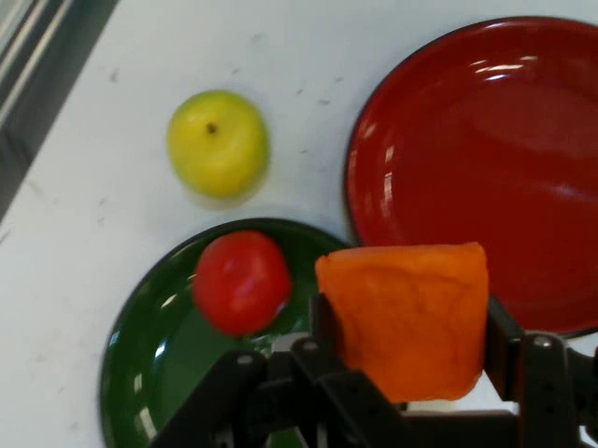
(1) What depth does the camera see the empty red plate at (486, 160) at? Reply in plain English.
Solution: The empty red plate at (486, 160) sits about 433 millimeters away.
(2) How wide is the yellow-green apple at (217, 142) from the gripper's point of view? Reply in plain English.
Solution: Approximately 78 millimeters.
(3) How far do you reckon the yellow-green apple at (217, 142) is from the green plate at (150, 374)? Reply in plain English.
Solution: Around 182 millimeters.
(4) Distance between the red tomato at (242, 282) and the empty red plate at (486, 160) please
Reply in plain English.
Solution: About 208 millimeters, straight-line.
